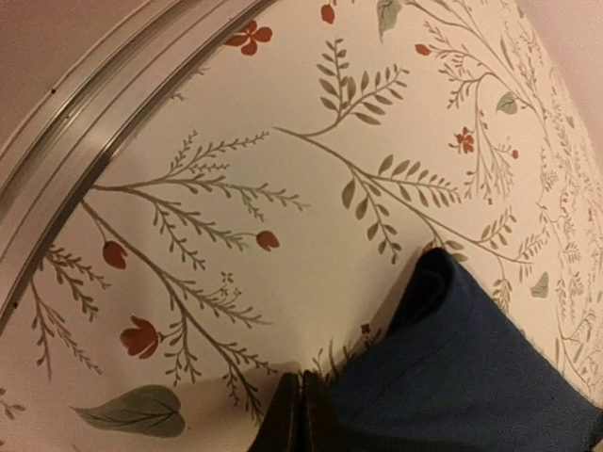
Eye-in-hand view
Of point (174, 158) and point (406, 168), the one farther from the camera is point (406, 168).
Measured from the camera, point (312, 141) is 10.3 centimeters away.
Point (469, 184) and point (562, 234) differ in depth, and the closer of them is point (469, 184).
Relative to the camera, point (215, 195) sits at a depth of 9.0 centimeters.
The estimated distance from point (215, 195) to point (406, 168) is 7.3 centimeters.
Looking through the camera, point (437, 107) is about 12.9 centimeters away.
